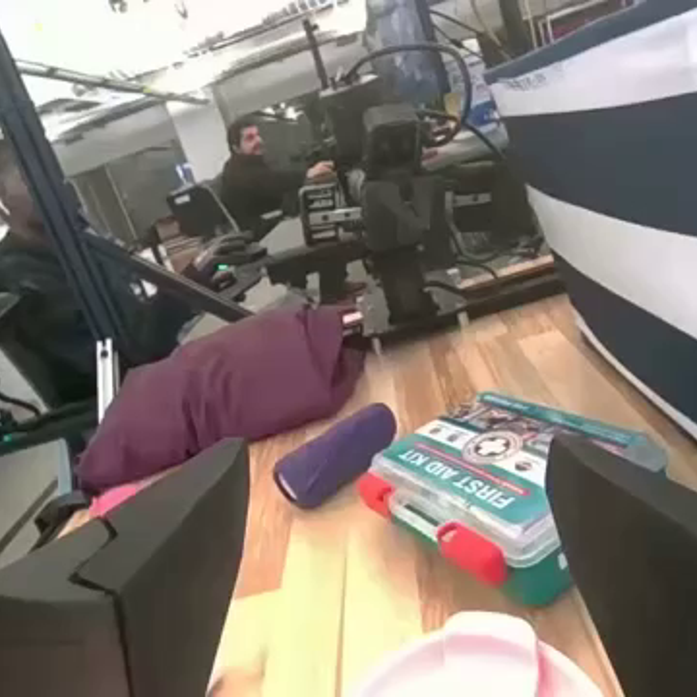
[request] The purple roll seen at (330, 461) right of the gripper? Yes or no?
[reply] no
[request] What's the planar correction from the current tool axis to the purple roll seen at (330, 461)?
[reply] 0.7 in left; 7.5 in down.
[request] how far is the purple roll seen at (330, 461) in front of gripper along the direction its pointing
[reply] Approximately 12.6 in.
